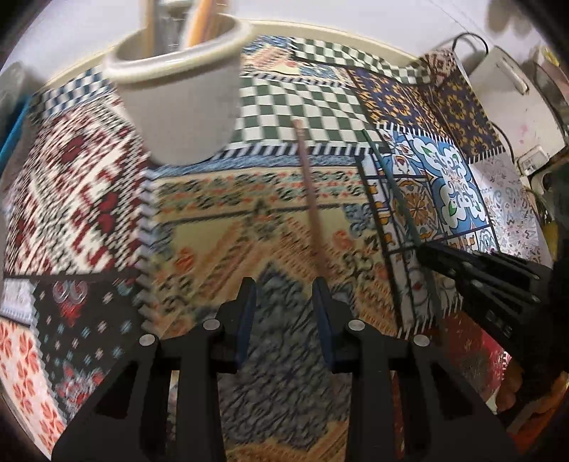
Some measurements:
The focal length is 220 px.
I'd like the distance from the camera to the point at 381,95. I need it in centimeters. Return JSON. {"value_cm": 22.7}
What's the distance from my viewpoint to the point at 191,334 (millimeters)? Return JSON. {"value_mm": 68}
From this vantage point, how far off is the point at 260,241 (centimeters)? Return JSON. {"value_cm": 13.8}
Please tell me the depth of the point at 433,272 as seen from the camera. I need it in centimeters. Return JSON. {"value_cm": 15.7}
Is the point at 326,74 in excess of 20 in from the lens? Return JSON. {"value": false}
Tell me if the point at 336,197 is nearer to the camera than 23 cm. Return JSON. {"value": true}
